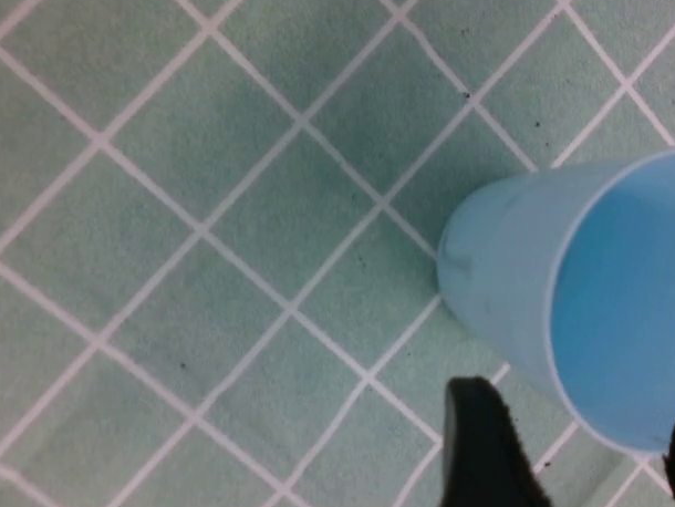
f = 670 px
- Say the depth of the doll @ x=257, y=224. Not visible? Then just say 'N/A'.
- N/A
- Are the camera and the cup @ x=582, y=316 more than 10 cm apart? Yes or no? Not visible? Then just say 'N/A'.
- Yes.
